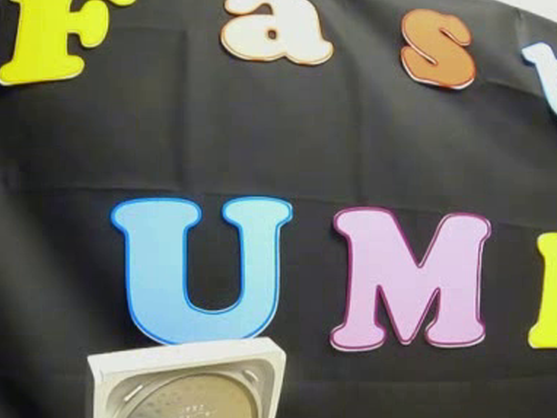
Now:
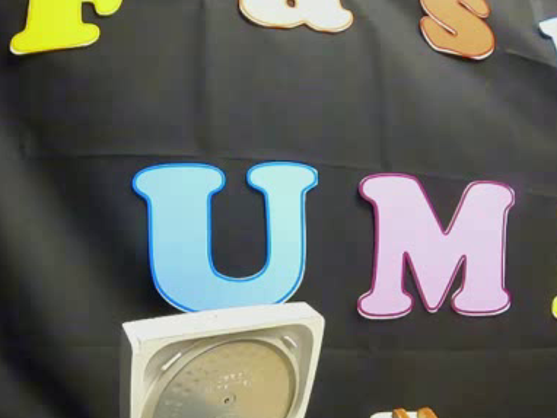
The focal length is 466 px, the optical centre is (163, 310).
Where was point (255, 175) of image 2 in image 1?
[231, 210]
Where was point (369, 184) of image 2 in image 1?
[344, 218]
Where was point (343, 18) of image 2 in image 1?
[323, 49]
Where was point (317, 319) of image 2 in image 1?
[278, 354]
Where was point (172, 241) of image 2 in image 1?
[149, 274]
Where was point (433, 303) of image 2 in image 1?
[406, 335]
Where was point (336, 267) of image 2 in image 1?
[310, 300]
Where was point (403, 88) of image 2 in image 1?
[381, 120]
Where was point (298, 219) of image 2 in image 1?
[272, 253]
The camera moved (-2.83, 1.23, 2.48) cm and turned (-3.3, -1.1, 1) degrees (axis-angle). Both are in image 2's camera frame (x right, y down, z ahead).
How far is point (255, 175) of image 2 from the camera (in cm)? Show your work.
In image 1: (231, 210)
Lens distortion: too large to triangulate
Depth ≈ 78.1 cm
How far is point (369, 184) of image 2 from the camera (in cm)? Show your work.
In image 1: (344, 218)
Lens distortion: too large to triangulate
Depth ≈ 76.4 cm
